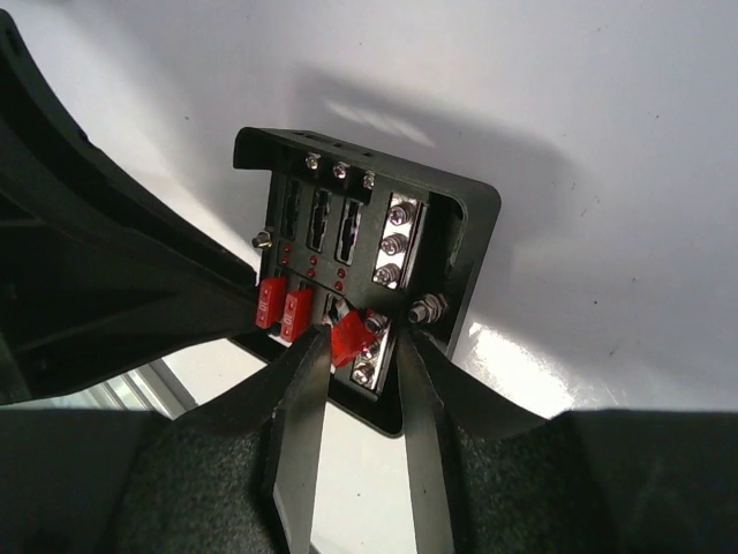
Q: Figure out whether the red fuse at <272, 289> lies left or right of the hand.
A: left
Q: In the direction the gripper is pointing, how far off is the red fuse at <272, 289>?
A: 21 millimeters
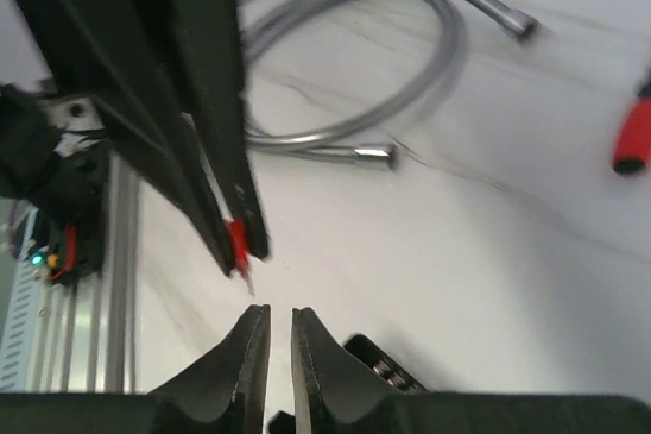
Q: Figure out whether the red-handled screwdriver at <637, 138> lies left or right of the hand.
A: right
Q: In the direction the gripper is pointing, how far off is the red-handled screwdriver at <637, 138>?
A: 173 millimeters
